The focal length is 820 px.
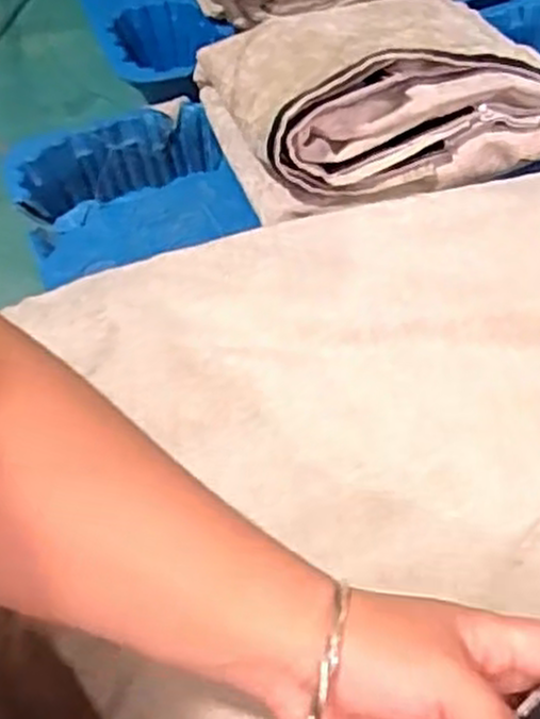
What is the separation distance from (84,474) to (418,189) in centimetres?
47.1

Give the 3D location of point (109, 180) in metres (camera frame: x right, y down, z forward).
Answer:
(-0.180, -0.206, 0.933)

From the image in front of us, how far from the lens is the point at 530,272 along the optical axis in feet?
2.035

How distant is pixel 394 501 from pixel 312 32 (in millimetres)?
502

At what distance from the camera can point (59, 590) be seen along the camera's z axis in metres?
0.355

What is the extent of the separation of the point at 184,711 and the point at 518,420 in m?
0.258

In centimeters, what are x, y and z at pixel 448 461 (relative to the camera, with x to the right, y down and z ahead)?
(11.6, 6.2, 53.4)

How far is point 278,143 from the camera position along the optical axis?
679 millimetres

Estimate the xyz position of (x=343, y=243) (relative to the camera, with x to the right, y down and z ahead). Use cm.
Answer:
(6.2, -9.8, 67.6)

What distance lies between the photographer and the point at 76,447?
35.0 centimetres

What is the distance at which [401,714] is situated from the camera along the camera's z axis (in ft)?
1.173

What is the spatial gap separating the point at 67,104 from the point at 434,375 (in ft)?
2.888

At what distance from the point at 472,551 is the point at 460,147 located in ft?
1.252

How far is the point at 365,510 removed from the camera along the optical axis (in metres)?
0.523

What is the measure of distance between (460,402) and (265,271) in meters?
0.194

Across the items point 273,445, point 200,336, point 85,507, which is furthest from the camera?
point 200,336

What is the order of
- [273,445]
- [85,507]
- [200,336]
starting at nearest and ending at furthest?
[85,507] < [273,445] < [200,336]

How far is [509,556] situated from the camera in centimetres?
48.1

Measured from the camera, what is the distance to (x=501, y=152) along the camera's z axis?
718 millimetres

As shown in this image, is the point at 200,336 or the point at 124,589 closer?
the point at 124,589

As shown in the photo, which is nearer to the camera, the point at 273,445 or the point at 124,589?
the point at 124,589

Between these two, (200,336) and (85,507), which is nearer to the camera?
(85,507)

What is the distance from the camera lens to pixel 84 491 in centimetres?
34.9
